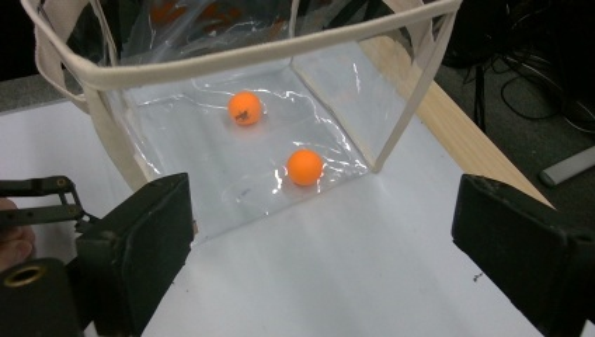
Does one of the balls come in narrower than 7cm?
yes
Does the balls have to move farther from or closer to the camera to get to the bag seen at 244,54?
closer
